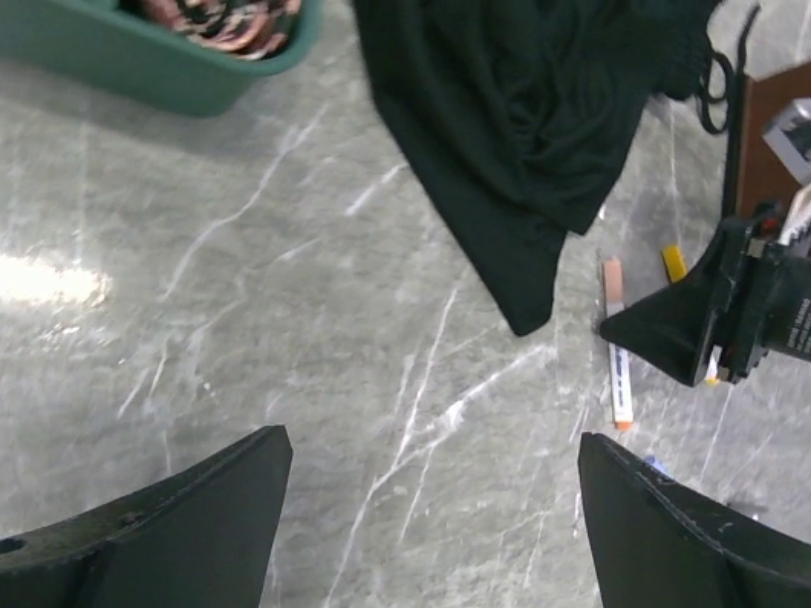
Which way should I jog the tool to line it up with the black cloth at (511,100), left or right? I'm going with right.
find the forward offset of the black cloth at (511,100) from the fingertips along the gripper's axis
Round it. About 26 centimetres.
